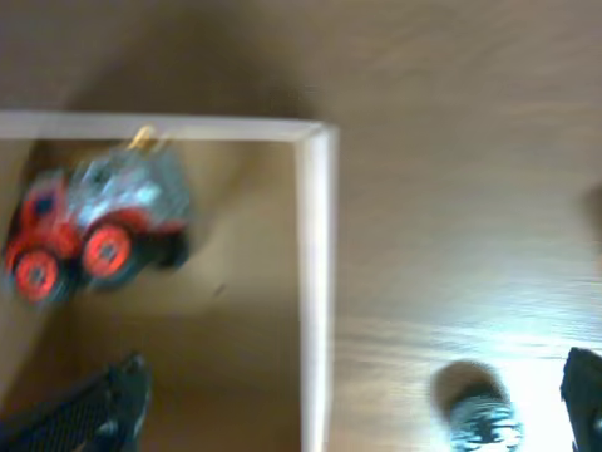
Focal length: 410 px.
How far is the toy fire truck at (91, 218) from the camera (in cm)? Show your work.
Actual span ≈ 6.9 cm
Opposite edges: (75, 170), (114, 287)
Span in the image = √((114 − 75)² + (287 − 170)²) = 123 px
Distance from the camera = focal length × actual span / span in the image = 410 × 6.9 / 123 = 23.0 cm
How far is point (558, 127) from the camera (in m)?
0.252
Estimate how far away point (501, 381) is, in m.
0.288
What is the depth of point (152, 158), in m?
0.225
